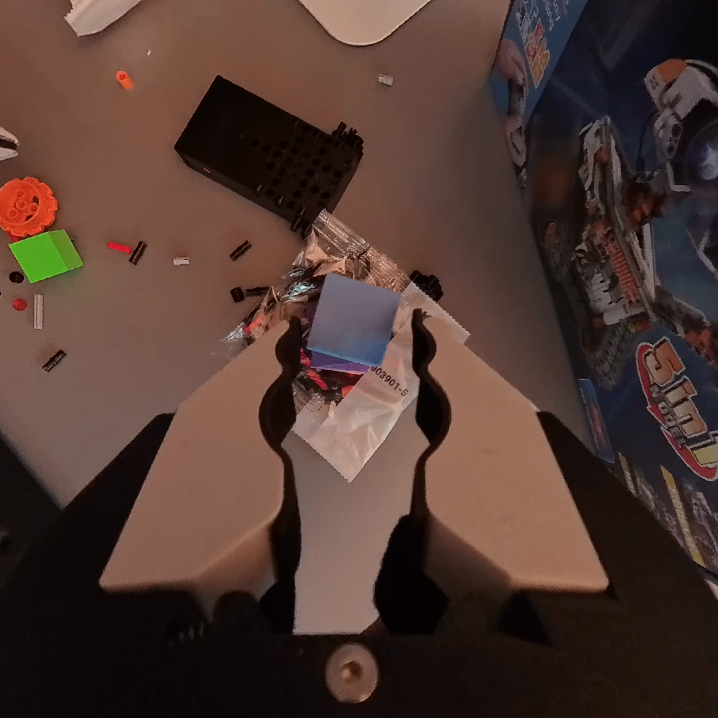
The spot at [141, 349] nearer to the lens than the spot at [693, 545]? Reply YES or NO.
NO.
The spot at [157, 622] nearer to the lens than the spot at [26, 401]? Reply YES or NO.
YES.
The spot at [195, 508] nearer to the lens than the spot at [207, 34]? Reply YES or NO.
YES.
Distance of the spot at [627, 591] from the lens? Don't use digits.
Sixty-two millimetres.
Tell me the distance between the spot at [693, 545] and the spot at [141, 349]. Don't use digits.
Three hundred thirty-two millimetres.
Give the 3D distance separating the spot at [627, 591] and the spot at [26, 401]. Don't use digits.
Three hundred fifty-two millimetres.
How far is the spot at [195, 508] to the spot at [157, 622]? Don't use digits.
Eighteen millimetres.
